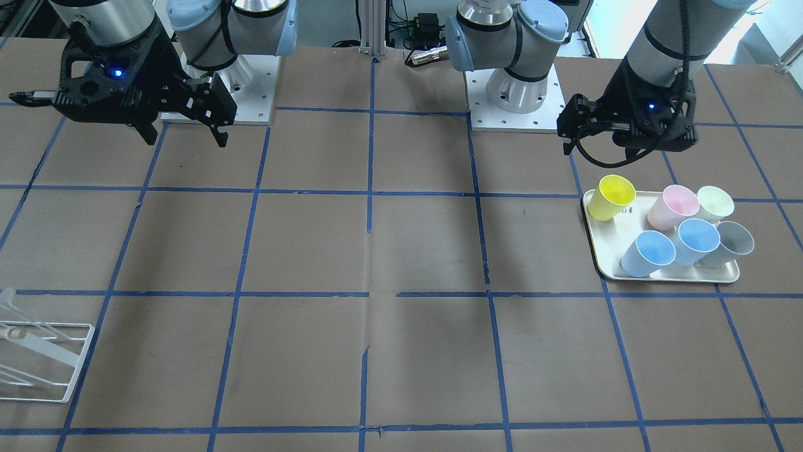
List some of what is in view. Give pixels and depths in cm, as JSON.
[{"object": "pale green plastic cup", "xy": [714, 203], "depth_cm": 93.8}, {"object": "white wire dish rack", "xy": [24, 338], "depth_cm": 63.5}, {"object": "grey plastic cup", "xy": [734, 240], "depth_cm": 89.5}, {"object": "pink plastic cup", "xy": [677, 203], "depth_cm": 93.7}]
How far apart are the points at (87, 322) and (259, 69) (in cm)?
69.8
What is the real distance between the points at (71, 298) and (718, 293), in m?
1.268
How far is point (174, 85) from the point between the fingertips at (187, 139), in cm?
10.6
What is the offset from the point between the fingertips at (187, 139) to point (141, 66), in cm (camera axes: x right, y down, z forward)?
2.4, -4.1, -14.0
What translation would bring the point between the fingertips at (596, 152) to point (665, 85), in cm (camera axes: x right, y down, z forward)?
-0.1, -4.3, -17.0
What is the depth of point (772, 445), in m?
0.747
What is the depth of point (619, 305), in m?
0.865
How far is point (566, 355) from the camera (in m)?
0.809
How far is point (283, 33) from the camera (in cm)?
91.8
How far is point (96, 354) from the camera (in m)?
0.770
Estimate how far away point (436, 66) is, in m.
1.170
